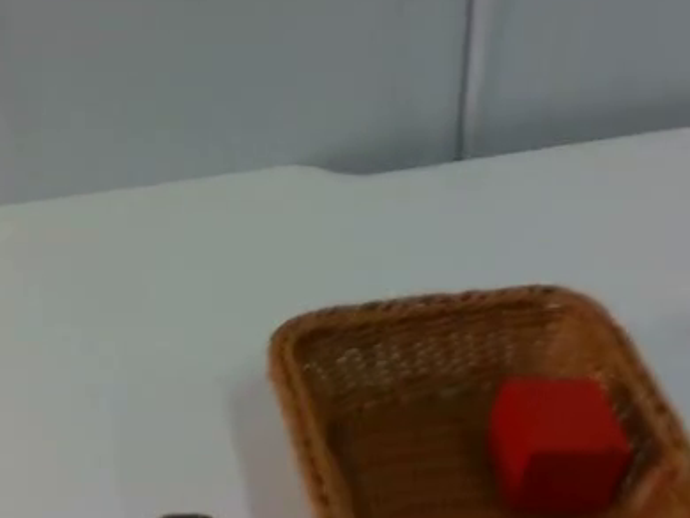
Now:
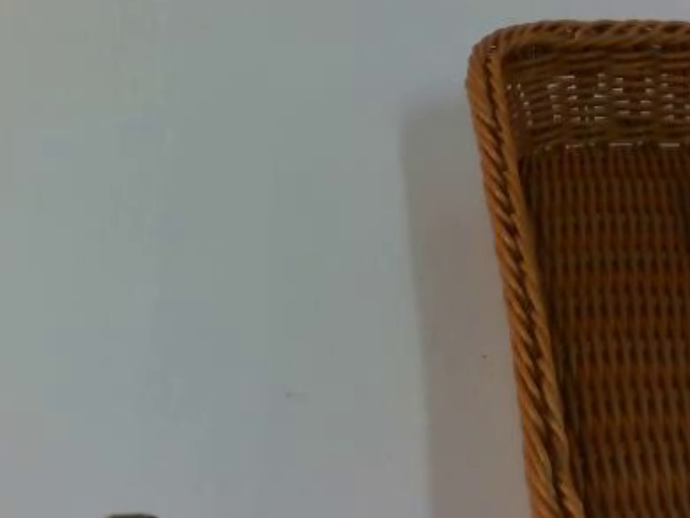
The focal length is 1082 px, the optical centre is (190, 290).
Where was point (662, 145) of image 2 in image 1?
[443, 394]
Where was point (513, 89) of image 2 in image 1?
[311, 367]
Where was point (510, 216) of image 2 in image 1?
[320, 486]
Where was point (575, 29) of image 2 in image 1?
[350, 311]
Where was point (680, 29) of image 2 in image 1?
[434, 300]
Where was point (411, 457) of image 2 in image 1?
out of view
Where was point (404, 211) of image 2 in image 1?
[238, 486]
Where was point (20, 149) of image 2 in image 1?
out of view
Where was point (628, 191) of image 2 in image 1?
[422, 440]
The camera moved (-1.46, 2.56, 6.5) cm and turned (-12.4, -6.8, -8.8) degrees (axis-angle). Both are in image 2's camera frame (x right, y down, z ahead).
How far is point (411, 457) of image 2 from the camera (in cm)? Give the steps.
Same point in image 1: out of view, so can't triangulate
Depth by eye ≈ 44.5 cm
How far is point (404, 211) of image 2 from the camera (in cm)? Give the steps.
Same point in image 1: (238, 486)
Lens distortion: small
With the camera's turn undone = (238, 486) rotated by (12.4, 6.8, 8.8) degrees = (353, 266)
Shift in y = 266 − 211 = 55 px
Pixels from centre = 266 − 290 = -24 px
Depth = (focal length × move down − pixels from centre × move ahead) / shift = (1082 × 2.56 − (-24) × 6.5) / 55 = (2769.92 − (-156)) / 55 = 2925.92 / 55 = 53.2 cm
